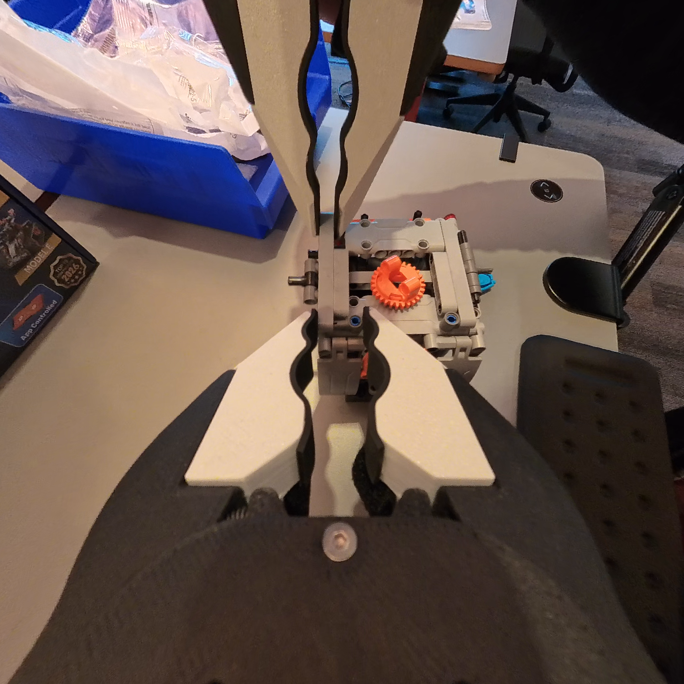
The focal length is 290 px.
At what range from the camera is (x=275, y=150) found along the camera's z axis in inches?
5.11

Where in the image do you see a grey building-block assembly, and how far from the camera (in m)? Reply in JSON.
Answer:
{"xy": [392, 237], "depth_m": 0.165}

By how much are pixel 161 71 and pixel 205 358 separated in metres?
0.231

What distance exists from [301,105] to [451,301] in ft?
0.361

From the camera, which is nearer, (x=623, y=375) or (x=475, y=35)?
(x=623, y=375)

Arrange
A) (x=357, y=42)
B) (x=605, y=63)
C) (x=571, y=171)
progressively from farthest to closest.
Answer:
(x=571, y=171) → (x=605, y=63) → (x=357, y=42)

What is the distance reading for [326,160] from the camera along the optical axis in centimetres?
34.0

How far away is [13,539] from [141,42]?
1.321 ft

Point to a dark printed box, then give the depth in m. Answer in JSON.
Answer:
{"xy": [33, 281], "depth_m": 0.233}

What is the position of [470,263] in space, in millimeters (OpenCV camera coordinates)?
(70, -43, 157)

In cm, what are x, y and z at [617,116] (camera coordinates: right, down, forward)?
(187.1, -153.0, 194.8)

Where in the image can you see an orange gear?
[398,283]

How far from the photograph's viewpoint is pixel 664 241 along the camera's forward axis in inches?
10.88

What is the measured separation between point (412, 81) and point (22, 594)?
14.10 inches

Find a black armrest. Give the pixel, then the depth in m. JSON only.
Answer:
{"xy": [581, 292], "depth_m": 0.266}

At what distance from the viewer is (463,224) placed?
0.304 metres

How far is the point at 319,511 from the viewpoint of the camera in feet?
0.667

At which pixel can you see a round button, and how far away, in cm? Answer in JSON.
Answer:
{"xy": [545, 190], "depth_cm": 32.3}

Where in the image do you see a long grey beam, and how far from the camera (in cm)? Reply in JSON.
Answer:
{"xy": [327, 274], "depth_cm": 15.2}

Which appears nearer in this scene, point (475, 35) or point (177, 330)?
point (177, 330)

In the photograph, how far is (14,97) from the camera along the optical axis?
0.211 metres

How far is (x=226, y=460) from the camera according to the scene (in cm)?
6.6

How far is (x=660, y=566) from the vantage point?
0.575ft
